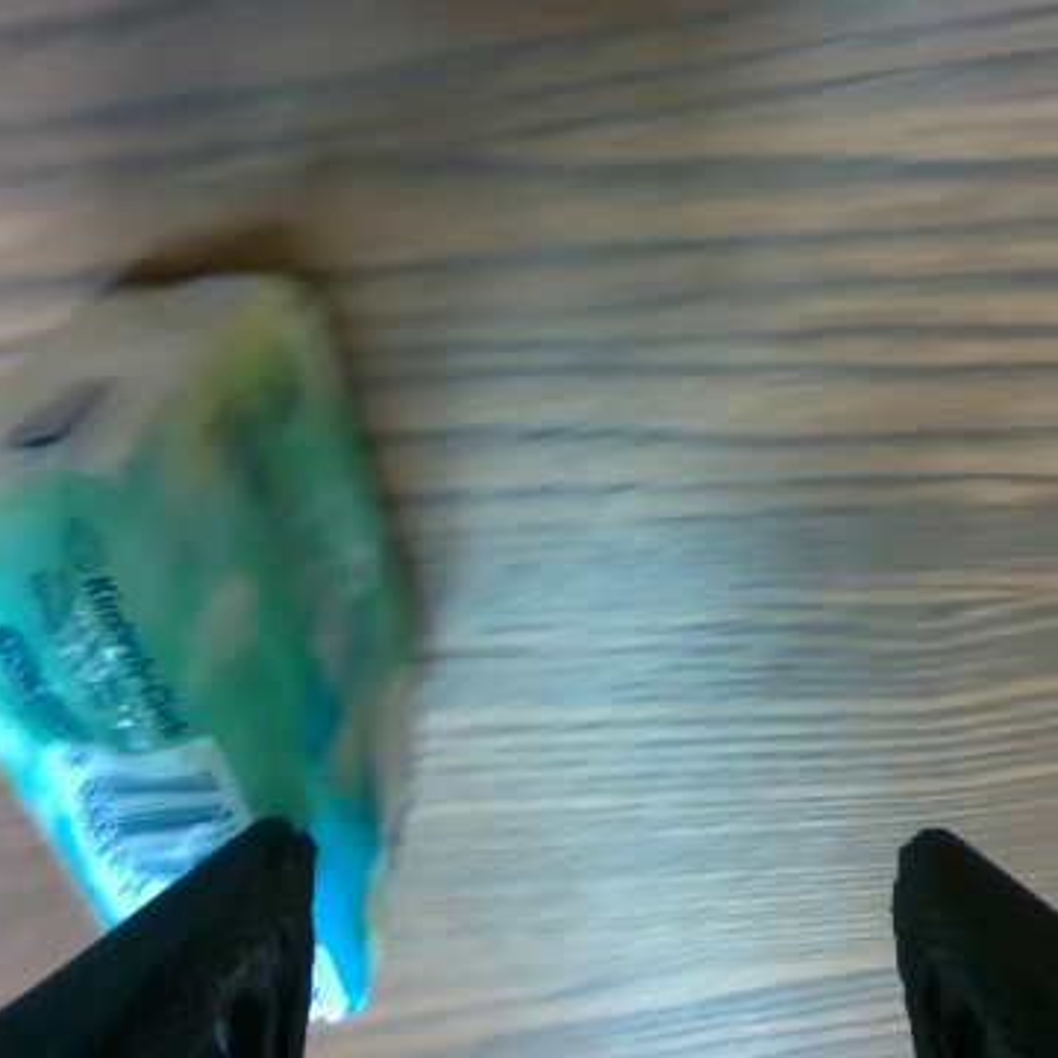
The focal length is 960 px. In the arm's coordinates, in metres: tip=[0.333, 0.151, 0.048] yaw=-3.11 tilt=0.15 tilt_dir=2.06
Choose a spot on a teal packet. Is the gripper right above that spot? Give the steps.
Teal packet: pixel (127, 530)
Spot straight below the gripper: (602, 562)
Error right in the image ≈ -0.040 m
Error up in the image ≈ 0.038 m
Image right, in the arm's axes = (cos(yaw), sin(yaw)) = (cos(-3.11), sin(-3.11)) = (-1.000, -0.032)
Image up, in the arm's axes = (-sin(yaw), cos(yaw)) = (0.032, -1.000)
Move = error right × image right + error up × image up = -0.040 × (-1.000, -0.032) + 0.038 × (0.032, -1.000) = (0.041, -0.037) m
Target = tip + move = (0.333, 0.151) + (0.041, -0.037) = (0.374, 0.114) m
Distance to move = √(0.041² + (-0.037)²) = 0.055 m
Lined up (within 0.02 m)? 0.055 ≥ 0.02, so no
